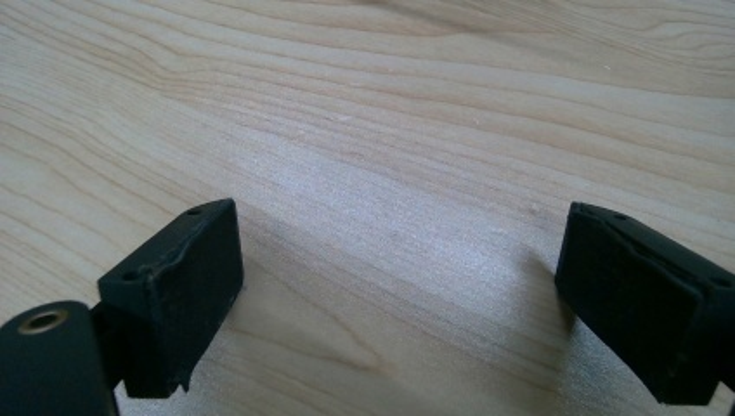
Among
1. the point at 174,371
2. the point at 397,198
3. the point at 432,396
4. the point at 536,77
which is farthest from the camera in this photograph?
the point at 536,77

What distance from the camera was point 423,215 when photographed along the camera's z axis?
110 millimetres

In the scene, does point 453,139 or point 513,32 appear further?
point 513,32

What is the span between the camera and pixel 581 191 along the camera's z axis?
113mm

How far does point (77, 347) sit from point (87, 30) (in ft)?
0.47

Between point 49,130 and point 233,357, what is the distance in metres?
0.10

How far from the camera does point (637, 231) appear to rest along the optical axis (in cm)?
7.3

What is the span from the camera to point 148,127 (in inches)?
4.87

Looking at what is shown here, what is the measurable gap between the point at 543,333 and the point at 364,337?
46 mm

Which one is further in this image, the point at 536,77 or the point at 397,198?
the point at 536,77

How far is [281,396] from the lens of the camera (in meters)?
0.09

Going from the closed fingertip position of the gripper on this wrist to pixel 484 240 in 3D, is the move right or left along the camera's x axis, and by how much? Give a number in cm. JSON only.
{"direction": "right", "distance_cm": 2.5}

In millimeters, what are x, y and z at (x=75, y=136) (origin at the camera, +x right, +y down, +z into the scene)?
(-95, -24, 122)

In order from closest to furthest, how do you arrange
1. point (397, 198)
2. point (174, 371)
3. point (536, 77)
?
point (174, 371), point (397, 198), point (536, 77)

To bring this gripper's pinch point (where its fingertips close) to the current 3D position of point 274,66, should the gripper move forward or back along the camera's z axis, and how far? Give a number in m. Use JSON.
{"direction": "forward", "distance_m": 0.023}

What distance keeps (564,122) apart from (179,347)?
0.13 metres

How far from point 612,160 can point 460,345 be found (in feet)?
0.25

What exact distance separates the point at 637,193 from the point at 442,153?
59mm

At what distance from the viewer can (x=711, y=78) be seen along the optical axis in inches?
5.22

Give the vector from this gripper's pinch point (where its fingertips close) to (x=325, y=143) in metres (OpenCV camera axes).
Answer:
(-0.022, -0.029, 0.008)

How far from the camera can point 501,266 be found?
10.3cm

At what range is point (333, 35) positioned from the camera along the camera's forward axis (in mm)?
142

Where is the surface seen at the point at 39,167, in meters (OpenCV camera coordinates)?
(-0.103, -0.013, 0.117)

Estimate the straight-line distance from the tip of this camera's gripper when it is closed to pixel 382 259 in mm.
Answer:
11

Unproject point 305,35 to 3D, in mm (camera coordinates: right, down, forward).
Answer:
(-23, -66, 142)

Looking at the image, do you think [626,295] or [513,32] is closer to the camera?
[626,295]

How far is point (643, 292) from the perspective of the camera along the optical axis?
6.5 centimetres
